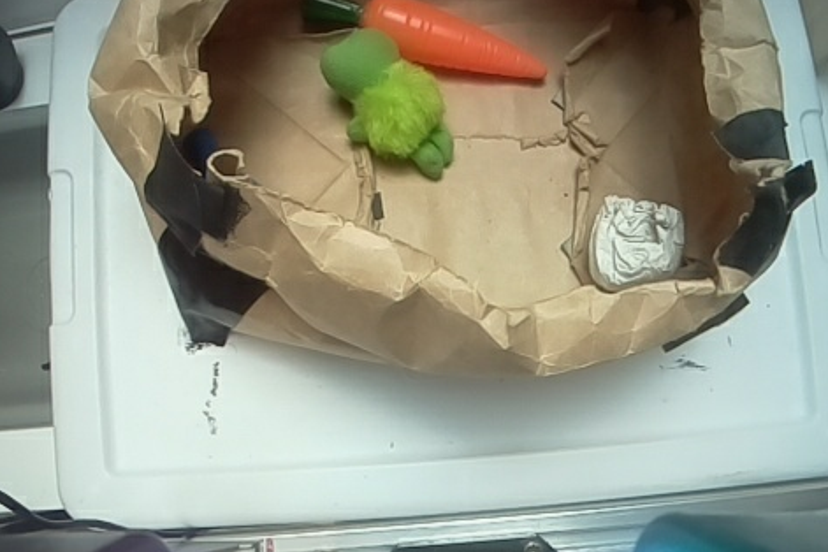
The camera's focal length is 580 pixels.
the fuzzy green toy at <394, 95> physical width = 1.9 inches.
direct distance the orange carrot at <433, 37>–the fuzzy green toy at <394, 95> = 2.0 inches.
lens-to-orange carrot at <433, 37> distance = 12.2 inches.
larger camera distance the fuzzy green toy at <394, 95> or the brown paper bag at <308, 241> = The fuzzy green toy.
